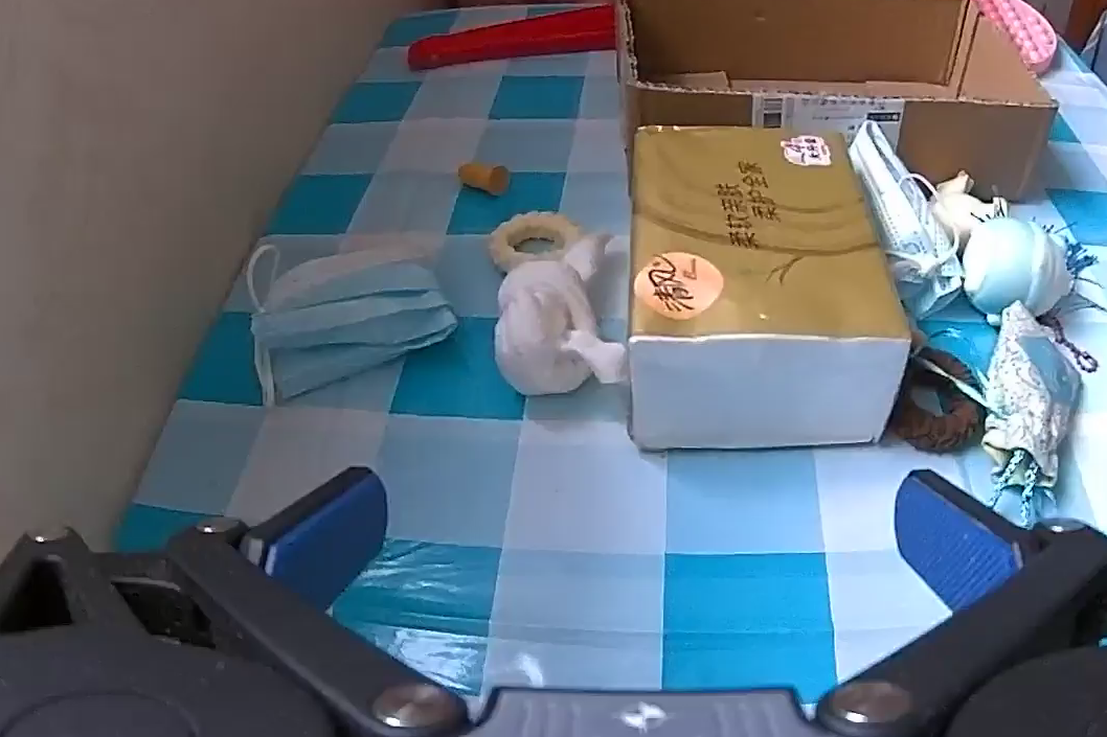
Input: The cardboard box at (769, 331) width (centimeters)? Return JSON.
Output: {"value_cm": 8.9}
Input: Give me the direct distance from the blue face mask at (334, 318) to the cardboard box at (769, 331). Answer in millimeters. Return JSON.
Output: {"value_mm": 169}
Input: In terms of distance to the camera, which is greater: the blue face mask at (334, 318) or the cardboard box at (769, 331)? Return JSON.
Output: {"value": "blue face mask"}
